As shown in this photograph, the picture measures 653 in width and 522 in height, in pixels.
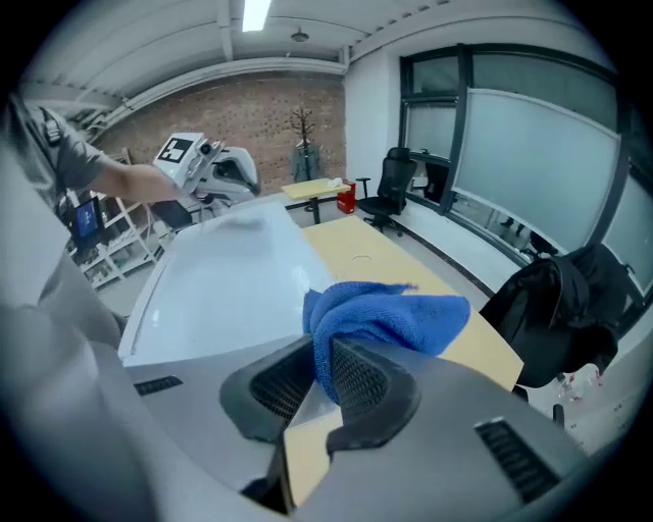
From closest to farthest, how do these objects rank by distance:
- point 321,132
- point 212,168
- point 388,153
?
point 212,168
point 388,153
point 321,132

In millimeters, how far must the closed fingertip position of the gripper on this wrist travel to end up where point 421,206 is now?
2581

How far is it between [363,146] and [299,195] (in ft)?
6.30

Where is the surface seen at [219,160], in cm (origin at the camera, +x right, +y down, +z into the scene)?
(-16.2, -15.1, 19.0)

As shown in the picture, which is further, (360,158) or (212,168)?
(360,158)

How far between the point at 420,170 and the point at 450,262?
4.624ft

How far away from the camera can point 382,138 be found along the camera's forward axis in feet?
6.26

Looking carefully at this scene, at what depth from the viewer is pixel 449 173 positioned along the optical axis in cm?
147.4

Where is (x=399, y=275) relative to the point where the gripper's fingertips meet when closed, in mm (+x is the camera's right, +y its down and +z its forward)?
(280, 13, 417)

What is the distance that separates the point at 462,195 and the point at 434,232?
0.63 meters

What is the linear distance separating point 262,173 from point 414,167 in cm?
244.3

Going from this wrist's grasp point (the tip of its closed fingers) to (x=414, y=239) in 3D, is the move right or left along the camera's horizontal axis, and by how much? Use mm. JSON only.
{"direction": "right", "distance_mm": 1325}

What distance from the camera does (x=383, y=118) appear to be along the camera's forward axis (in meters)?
1.71

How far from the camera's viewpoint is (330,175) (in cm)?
302.0

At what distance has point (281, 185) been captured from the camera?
108.08 inches

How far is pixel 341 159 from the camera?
9.484 feet

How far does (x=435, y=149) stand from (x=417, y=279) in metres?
2.16

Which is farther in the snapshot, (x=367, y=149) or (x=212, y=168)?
(x=367, y=149)

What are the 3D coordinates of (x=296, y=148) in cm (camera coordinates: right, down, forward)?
(-48.3, -192.5, 236.5)

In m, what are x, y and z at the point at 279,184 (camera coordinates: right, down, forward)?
(-0.855, -1.406, 2.722)

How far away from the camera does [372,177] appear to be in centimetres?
246.9

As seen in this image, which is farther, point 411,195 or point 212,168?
point 411,195

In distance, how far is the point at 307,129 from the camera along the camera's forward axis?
7.599 ft

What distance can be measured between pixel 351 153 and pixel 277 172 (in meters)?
1.50

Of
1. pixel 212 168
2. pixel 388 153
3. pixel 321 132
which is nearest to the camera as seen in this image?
pixel 212 168

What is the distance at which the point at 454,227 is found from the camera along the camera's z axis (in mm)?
1579
